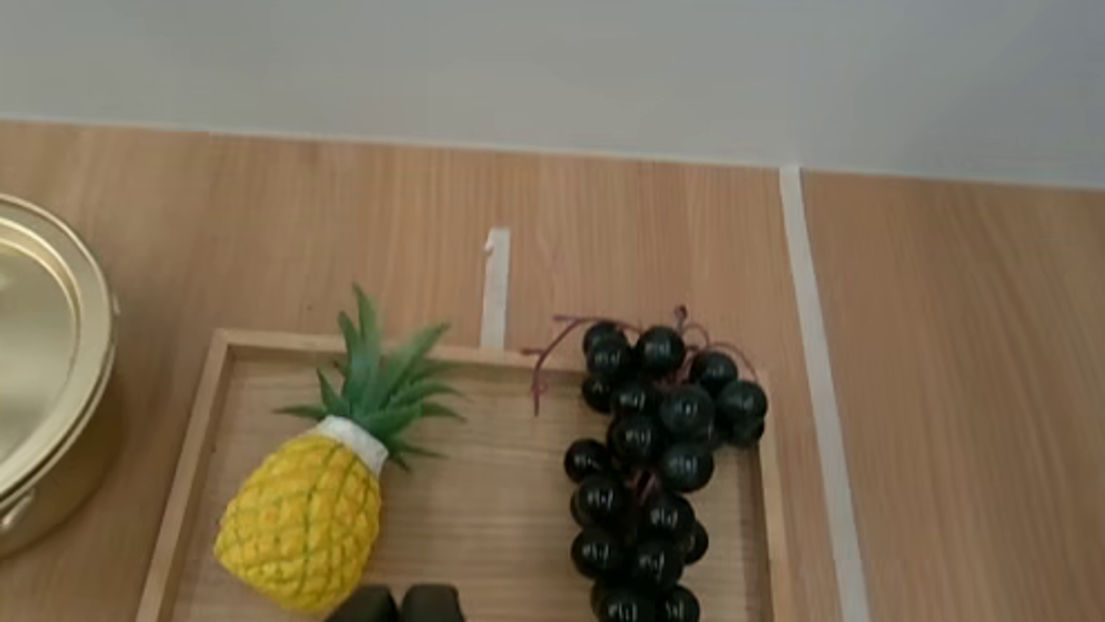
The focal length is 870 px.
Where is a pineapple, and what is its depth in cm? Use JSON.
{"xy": [299, 531], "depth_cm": 31.5}
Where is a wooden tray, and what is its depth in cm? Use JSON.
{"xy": [482, 525], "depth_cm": 37.9}
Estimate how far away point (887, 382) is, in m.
0.431
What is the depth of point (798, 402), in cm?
42.4
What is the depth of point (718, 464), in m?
0.397
